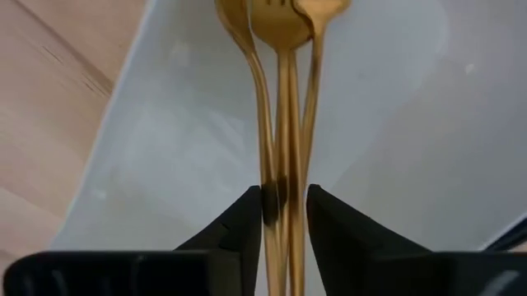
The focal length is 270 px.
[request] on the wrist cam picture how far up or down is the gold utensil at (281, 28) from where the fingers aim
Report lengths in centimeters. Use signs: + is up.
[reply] 6.3
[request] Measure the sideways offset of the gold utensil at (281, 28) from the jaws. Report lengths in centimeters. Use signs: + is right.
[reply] -0.3
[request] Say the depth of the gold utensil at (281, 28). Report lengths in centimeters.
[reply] 10.5
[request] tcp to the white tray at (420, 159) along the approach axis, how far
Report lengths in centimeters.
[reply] 7.3
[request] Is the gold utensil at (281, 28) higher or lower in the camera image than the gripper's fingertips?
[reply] higher
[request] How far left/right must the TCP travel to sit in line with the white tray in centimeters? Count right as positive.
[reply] 9.8
